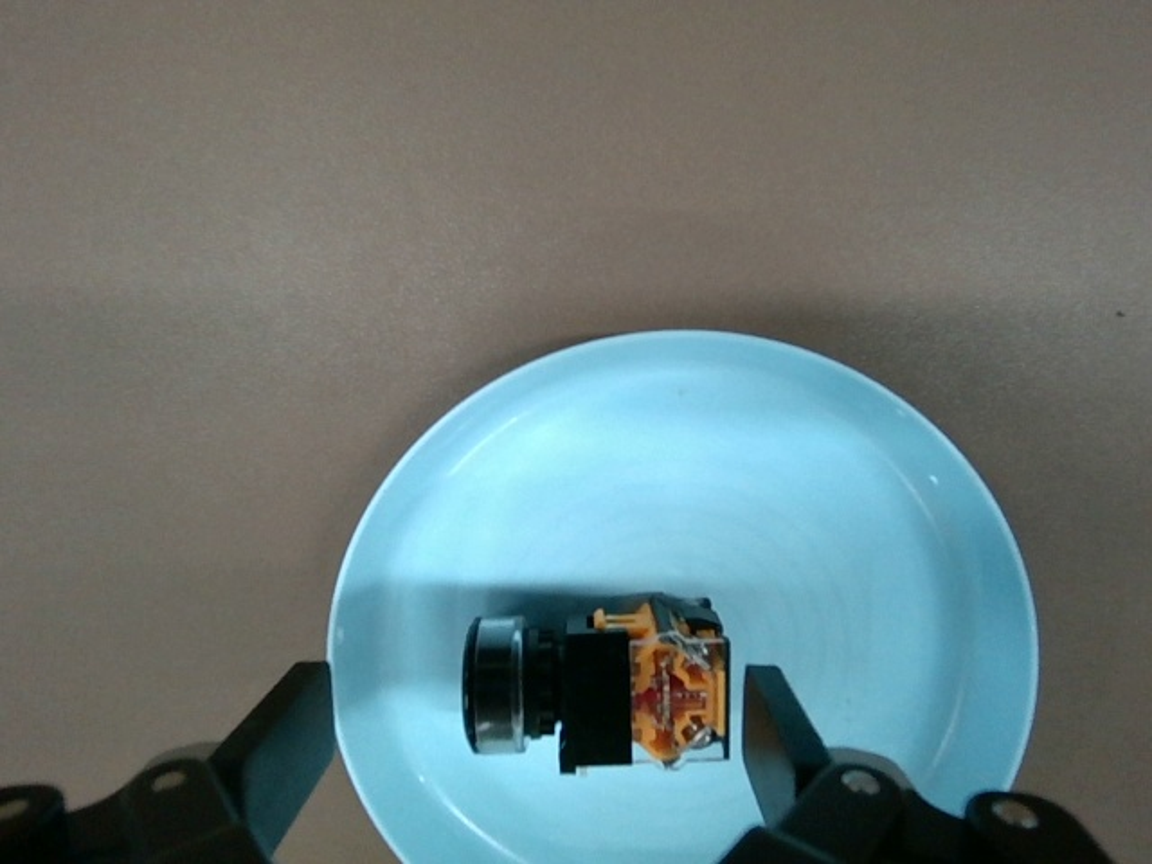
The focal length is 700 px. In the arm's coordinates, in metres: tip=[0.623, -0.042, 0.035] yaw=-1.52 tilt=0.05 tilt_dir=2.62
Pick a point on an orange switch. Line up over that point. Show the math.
Orange switch: pixel (605, 686)
Going straight down, the gripper lands at: (541, 684)
Offset right in the picture ≈ 0.016 m
Offset up in the picture ≈ -0.001 m
Picture right, in the arm's axes = (cos(yaw), sin(yaw)) = (cos(-1.52), sin(-1.52)) = (0.051, -0.999)
Picture up, in the arm's axes = (-sin(yaw), cos(yaw)) = (0.999, 0.051)
Move = offset right * picture right + offset up * picture up = 0.016 * (0.051, -0.999) + (-0.001) * (0.999, 0.051) = (0.000, -0.016) m
Goal = tip + move = (0.623, -0.042) + (0.000, -0.016) = (0.623, -0.058) m
Distance to move = sqrt(0.000^2 + (-0.016)^2) = 0.016 m
Already lined up (within 0.02 m)? 0.016 < 0.02, so yes
